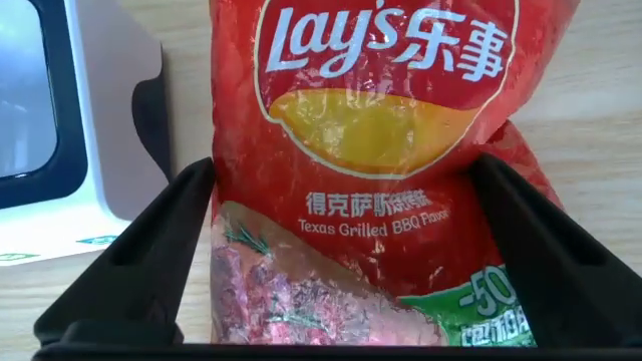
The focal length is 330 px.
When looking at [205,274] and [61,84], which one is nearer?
[61,84]

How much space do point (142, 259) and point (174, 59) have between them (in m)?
0.131

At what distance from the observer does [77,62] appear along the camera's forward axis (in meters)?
0.111

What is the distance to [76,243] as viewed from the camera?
5.44 inches

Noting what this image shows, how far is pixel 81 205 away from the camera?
111 millimetres

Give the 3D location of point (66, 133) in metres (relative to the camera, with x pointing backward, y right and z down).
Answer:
(-0.111, -0.088, -0.017)

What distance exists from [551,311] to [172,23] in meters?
0.204

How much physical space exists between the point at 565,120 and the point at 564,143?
0.012 metres

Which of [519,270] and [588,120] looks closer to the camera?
[519,270]

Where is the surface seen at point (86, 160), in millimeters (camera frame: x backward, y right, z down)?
(-111, -80, -7)

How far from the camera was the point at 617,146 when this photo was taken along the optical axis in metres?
0.160

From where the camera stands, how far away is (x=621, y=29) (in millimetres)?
164

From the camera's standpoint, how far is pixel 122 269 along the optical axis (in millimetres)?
74

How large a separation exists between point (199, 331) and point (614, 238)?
0.684 feet

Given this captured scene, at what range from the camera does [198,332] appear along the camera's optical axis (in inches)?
6.45

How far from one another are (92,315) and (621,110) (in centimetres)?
22.5

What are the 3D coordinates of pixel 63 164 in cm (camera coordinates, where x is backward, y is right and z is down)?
(-11.1, -8.9, -0.6)

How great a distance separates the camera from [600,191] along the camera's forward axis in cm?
15.9

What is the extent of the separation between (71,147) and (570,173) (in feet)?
0.703

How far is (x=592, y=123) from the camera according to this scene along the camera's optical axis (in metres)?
0.161
